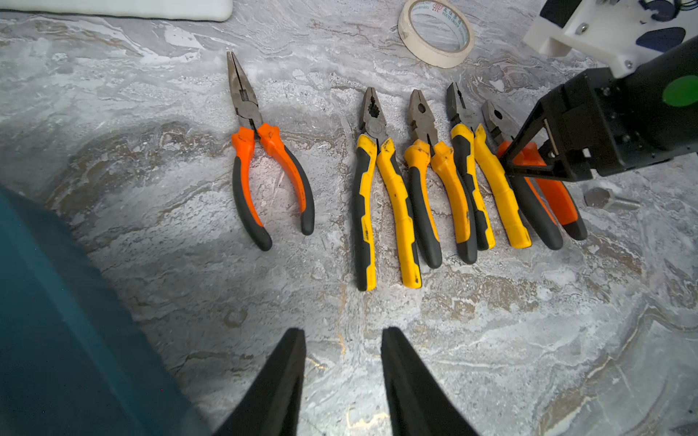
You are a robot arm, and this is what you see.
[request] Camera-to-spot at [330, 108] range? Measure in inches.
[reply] 9.3 inches.
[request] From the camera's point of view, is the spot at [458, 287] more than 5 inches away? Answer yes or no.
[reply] Yes.
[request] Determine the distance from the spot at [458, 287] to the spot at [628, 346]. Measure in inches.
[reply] 7.1 inches.
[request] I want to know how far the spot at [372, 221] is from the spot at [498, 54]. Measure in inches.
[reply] 11.8 inches.
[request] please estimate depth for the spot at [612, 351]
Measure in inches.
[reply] 8.8 inches.
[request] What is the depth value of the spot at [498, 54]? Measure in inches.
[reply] 13.0 inches.
